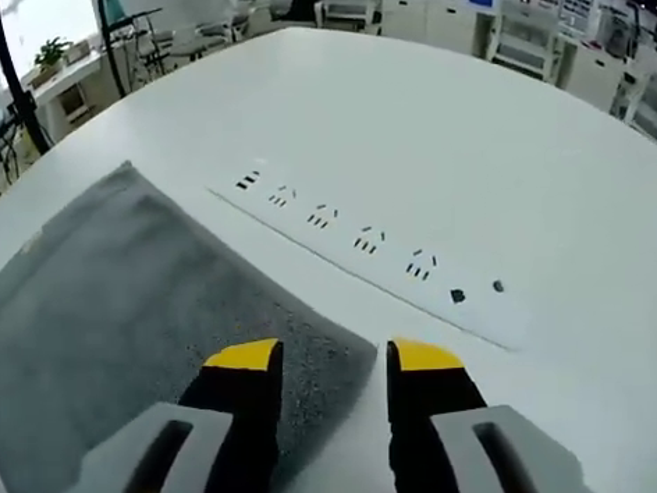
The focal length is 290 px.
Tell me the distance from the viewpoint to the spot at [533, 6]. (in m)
Estimated at 1.15 m.

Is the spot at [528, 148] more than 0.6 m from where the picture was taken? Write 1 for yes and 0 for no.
0

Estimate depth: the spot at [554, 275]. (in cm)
Its depth is about 18 cm.

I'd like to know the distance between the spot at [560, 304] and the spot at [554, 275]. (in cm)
I'd say 3 cm.

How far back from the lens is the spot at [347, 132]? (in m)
0.31 m from the camera.

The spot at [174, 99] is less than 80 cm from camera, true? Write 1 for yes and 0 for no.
1

